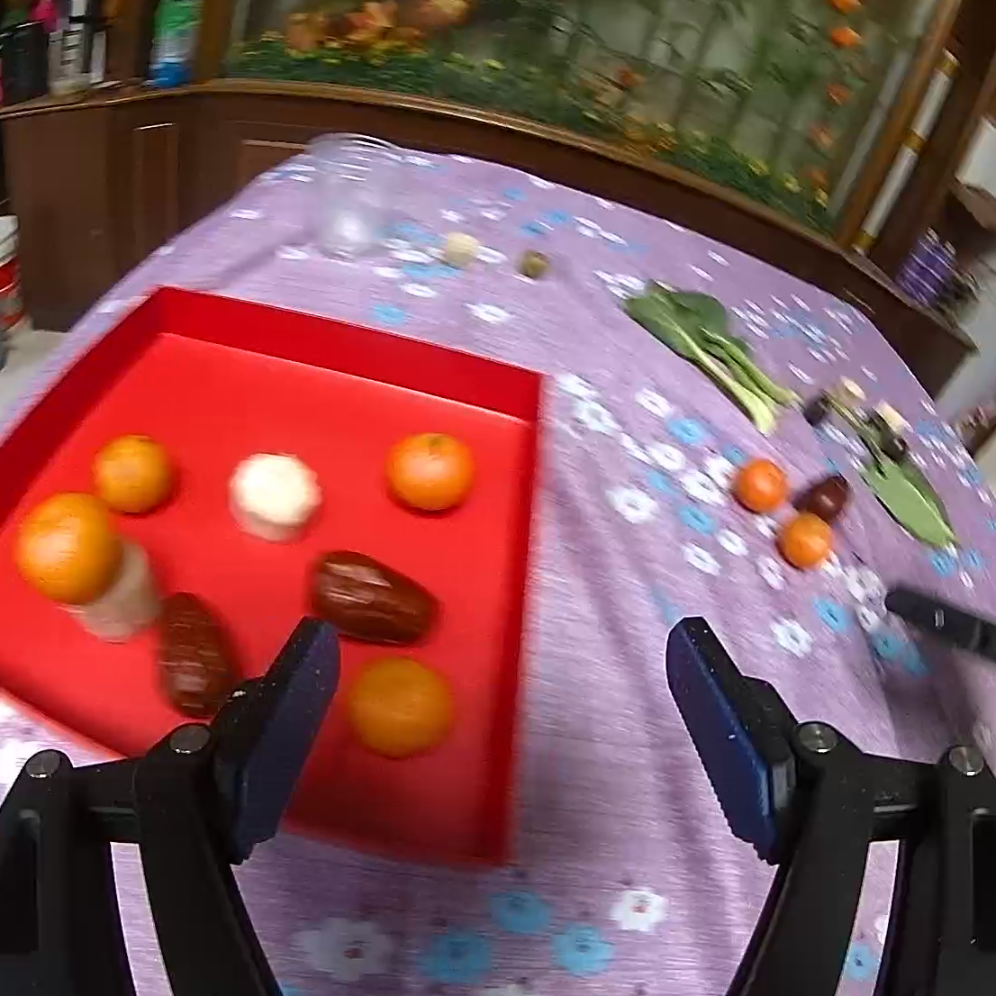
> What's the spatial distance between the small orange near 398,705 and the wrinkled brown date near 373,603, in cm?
3.8 cm
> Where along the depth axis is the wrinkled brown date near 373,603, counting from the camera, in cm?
18.0 cm
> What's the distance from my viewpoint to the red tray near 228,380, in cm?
26.8 cm
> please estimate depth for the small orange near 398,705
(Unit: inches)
6.2 in
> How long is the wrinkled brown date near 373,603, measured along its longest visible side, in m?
0.044 m
